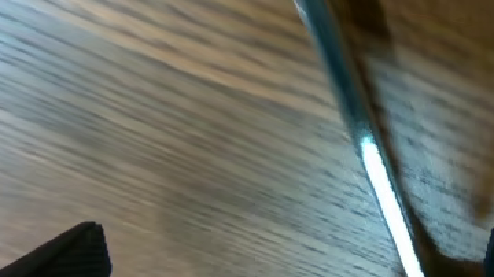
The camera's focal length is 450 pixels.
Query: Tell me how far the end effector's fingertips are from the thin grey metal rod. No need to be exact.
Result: 51 mm.
